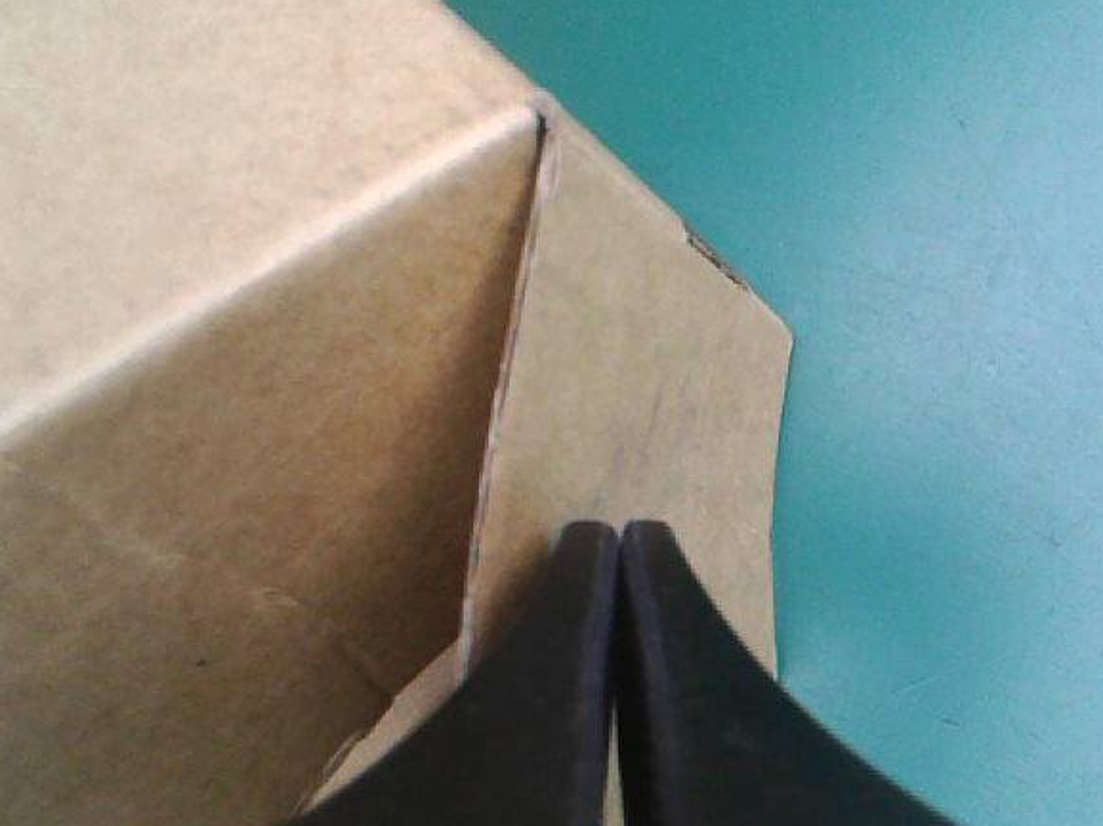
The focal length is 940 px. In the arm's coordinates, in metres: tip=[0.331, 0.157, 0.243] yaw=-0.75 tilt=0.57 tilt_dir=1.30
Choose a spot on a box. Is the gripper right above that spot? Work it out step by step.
Box: at (292, 256)
Going straight down, the gripper lands at: (758, 531)
Error right in the picture: about -0.021 m
Error up in the picture: about 0.035 m
Picture right, in the arm's axes = (cos(yaw), sin(yaw)) = (cos(-0.75), sin(-0.75)) = (0.732, -0.682)
Picture up, in the arm's axes = (-sin(yaw), cos(yaw)) = (0.682, 0.732)
Move = error right * picture right + error up * picture up = -0.021 * (0.732, -0.682) + 0.035 * (0.682, 0.732) = (0.008, 0.040) m
Goal = tip + move = (0.331, 0.157) + (0.008, 0.040) = (0.339, 0.197) m
Length of the move = sqrt(0.008^2 + 0.040^2) = 0.041 m
Lined up (within 0.02 m)? 0.041 >= 0.02, so no
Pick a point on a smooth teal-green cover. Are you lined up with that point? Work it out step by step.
Smooth teal-green cover: at (941, 136)
Going straight down, the gripper lands at: (758, 531)
Error right in the picture: about 0.051 m
Error up in the picture: about 0.115 m
Picture right, in the arm's axes = (cos(yaw), sin(yaw)) = (cos(-0.75), sin(-0.75)) = (0.732, -0.682)
Picture up, in the arm's axes = (-sin(yaw), cos(yaw)) = (0.682, 0.732)
Move = error right * picture right + error up * picture up = 0.051 * (0.732, -0.682) + 0.115 * (0.682, 0.732) = (0.116, 0.049) m
Goal = tip + move = (0.331, 0.157) + (0.116, 0.049) = (0.447, 0.206) m
Length of the move = sqrt(0.116^2 + 0.049^2) = 0.126 m
Lined up (within 0.02 m)? 0.126 >= 0.02, so no
